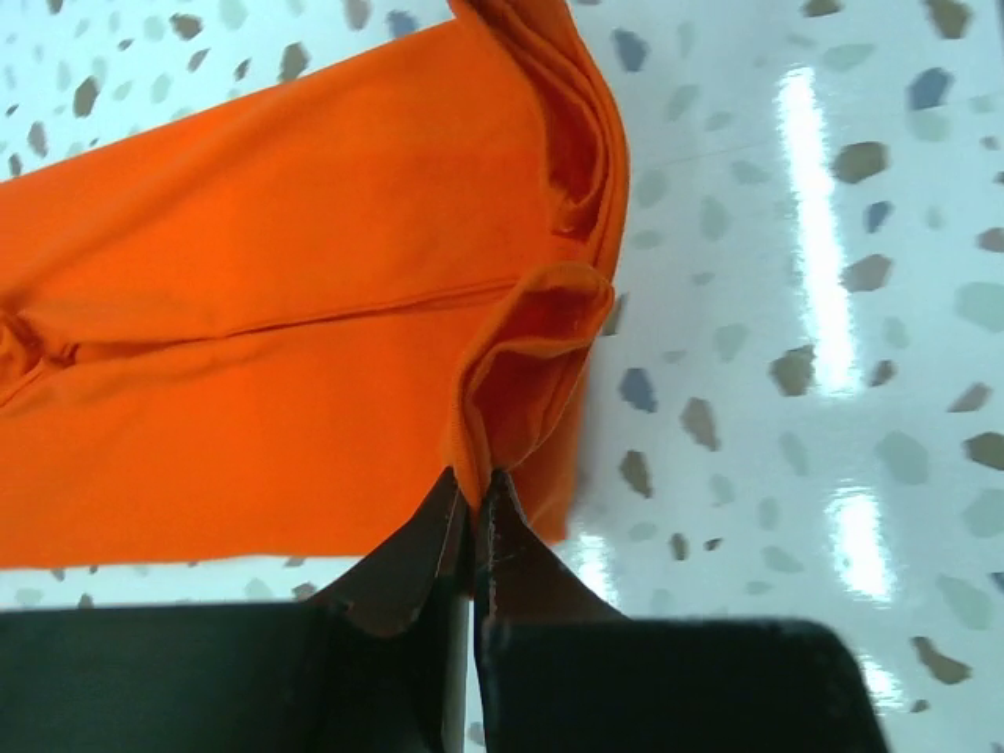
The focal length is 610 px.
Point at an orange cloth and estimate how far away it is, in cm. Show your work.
Pixel: (259, 294)
Opposite edges: (302, 80), (321, 554)
Size in the image = √((321 - 302)² + (554 - 80)²) = 474 px
Physical size ≈ 21.3 cm
Distance from the camera = focal length · physical size / size in the image = 610 · 21.3 / 474 = 27.4 cm
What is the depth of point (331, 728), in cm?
3.8
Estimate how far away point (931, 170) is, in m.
0.211
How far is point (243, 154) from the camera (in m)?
0.281
